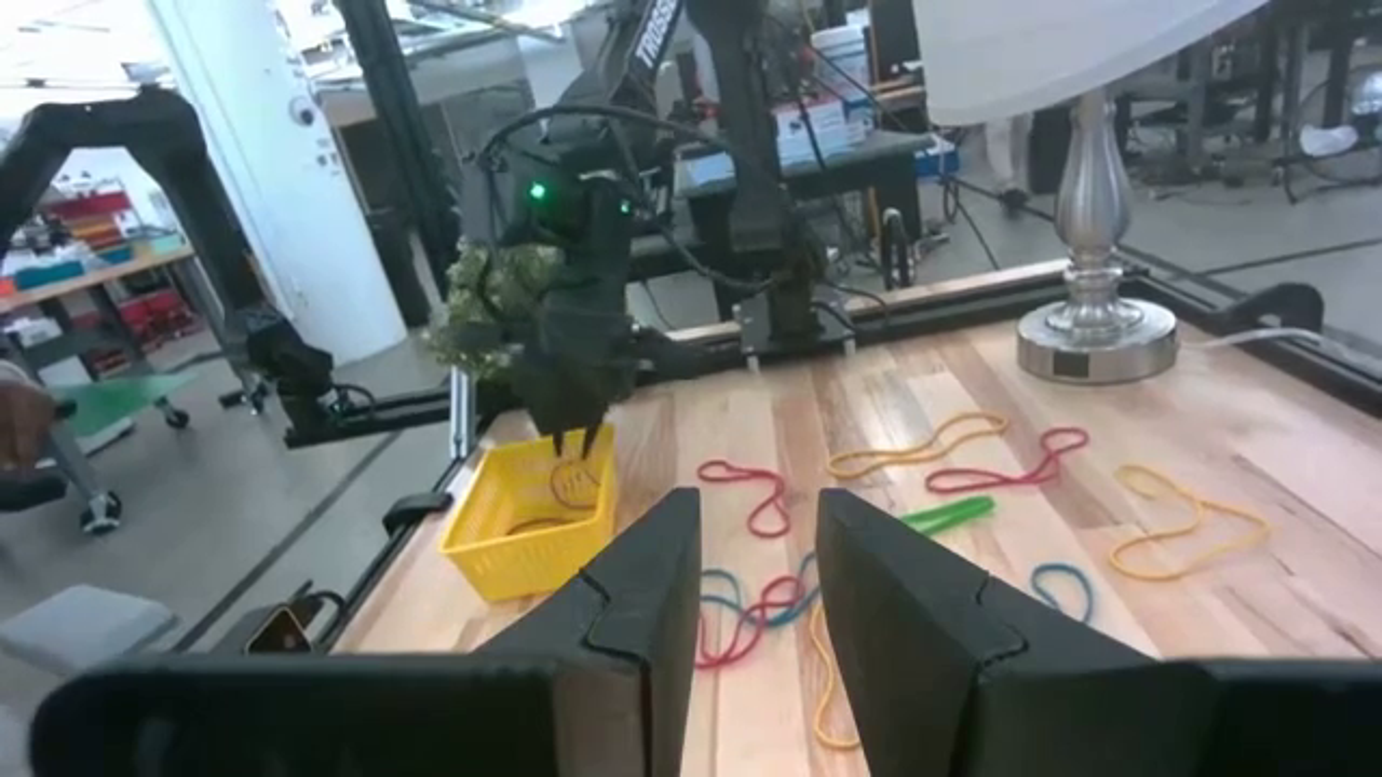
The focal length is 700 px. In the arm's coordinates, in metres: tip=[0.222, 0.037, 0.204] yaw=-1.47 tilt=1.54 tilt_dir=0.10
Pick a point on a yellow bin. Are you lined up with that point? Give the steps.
Yellow bin: pixel (510, 560)
Spot straight below the gripper: below the picture
Gap right in the picture ≈ -0.167 m
Gap up in the picture ≈ 0.288 m
Picture right, in the arm's axes = (cos(yaw), sin(yaw)) = (cos(-1.47), sin(-1.47)) = (0.101, -0.995)
Picture up, in the arm's axes = (-sin(yaw), cos(yaw)) = (0.995, 0.101)
Move = gap right × picture right + gap up × picture up = -0.167 × (0.101, -0.995) + 0.288 × (0.995, 0.101) = (0.270, 0.195) m
New position = tip + move = (0.222, 0.037) + (0.270, 0.195) = (0.492, 0.232) m
Length of the move = √(0.270² + 0.195²) = 0.333 m
Lined up (within 0.02 m)? 0.333 ≥ 0.02, so no
